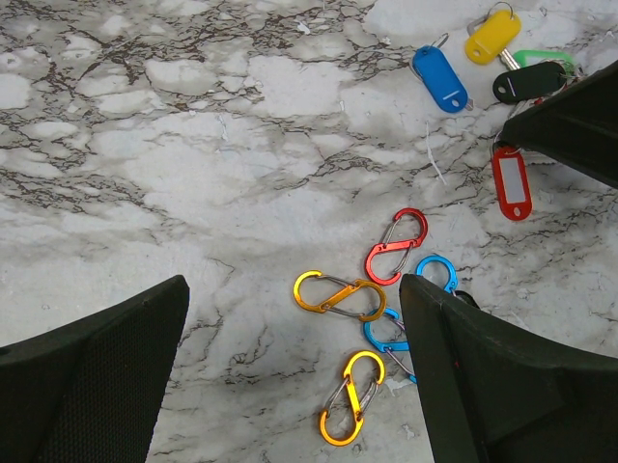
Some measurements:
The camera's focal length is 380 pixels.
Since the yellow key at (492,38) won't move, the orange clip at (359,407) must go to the right in the image to meet it.
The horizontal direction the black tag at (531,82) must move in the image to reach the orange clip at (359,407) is left.
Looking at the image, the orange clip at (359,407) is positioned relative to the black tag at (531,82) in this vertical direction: down.
